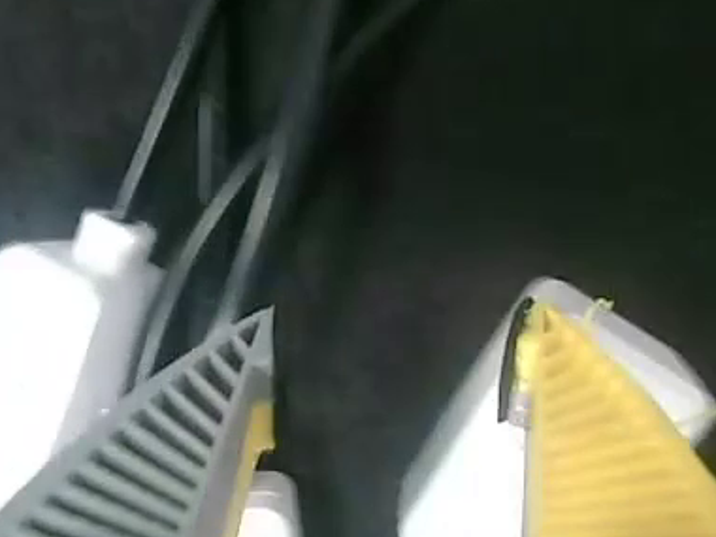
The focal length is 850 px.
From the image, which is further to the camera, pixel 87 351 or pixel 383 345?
pixel 383 345

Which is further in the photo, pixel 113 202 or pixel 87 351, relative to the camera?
pixel 113 202

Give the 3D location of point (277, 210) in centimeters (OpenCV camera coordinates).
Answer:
(-1.3, -0.9, 13.5)

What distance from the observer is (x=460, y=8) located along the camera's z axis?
13.3 cm

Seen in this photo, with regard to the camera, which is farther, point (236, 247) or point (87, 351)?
point (236, 247)

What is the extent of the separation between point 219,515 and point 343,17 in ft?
0.252

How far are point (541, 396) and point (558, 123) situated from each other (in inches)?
1.95

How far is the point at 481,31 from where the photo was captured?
0.134 metres

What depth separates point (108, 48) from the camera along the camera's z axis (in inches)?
5.41

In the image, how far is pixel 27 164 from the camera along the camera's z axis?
0.143 m

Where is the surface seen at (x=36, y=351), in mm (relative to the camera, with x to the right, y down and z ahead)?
(-46, 12, 124)

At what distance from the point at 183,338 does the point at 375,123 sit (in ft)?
0.162

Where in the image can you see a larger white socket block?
(17, 375)

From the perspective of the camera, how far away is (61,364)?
12.4 cm

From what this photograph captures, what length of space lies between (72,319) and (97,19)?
0.049m

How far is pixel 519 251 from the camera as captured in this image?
14.2cm

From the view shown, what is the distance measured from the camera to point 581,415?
10.4 cm

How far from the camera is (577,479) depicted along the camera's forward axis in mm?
93
